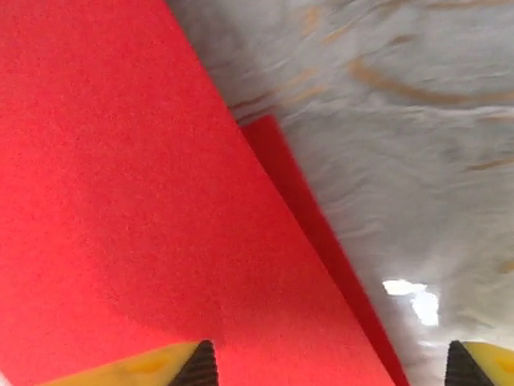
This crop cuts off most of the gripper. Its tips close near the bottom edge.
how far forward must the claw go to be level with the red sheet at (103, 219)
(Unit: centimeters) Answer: 1.9 cm ahead.
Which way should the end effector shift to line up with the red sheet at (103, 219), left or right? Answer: I'd say left.
